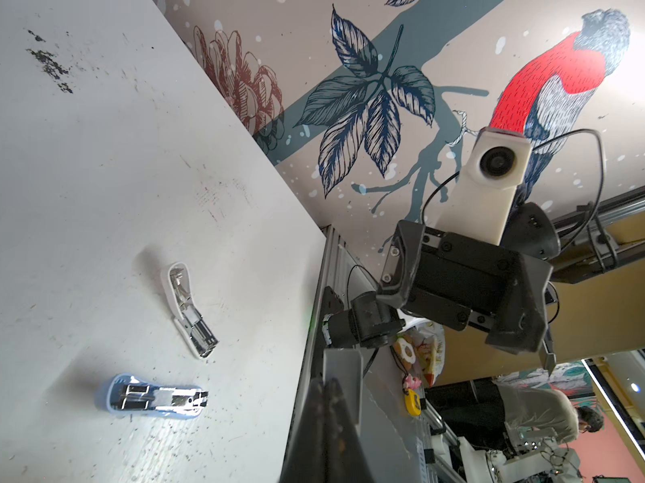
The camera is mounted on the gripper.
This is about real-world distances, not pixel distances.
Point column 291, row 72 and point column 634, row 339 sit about 1370 millimetres from each other.
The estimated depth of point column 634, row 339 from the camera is 946 millimetres.
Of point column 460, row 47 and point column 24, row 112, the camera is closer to point column 24, row 112.
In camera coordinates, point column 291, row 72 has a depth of 561 millimetres.
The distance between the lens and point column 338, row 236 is 798 millimetres.
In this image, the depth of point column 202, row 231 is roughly 389 millimetres.
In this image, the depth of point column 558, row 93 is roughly 510 millimetres.
